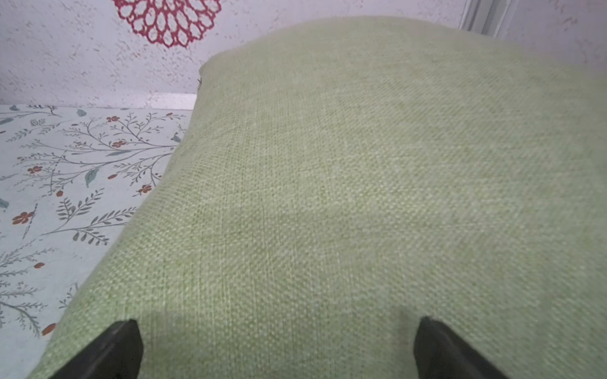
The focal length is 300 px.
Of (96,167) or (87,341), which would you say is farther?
(96,167)

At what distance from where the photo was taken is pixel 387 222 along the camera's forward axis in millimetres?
130

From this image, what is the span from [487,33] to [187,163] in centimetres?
47.4

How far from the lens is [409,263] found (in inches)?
4.88

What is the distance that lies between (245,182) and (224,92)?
114 millimetres

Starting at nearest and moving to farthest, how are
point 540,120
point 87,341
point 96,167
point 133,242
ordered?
1. point 87,341
2. point 133,242
3. point 540,120
4. point 96,167

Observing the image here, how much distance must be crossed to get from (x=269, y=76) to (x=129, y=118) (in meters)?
0.31

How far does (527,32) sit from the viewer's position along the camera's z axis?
0.39 metres

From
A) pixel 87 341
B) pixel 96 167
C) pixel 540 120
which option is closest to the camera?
pixel 87 341

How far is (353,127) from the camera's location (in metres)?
0.16

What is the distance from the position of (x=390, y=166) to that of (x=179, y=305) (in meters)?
0.11

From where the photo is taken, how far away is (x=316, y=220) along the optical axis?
0.434 ft

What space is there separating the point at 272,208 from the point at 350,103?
7.7 cm

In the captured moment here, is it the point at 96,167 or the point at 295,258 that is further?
the point at 96,167

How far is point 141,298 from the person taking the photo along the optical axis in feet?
0.37

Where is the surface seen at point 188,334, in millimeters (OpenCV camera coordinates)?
(-43, 50, 111)

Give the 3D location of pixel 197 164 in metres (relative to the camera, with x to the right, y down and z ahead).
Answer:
(-0.059, -0.013, 0.160)

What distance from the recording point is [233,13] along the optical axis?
0.43m

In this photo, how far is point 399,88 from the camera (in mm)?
179

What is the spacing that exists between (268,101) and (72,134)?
34.7cm

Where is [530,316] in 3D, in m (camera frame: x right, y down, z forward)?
(0.088, 0.046, 0.128)

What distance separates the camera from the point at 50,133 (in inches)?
14.75

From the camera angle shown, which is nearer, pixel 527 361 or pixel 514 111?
pixel 527 361
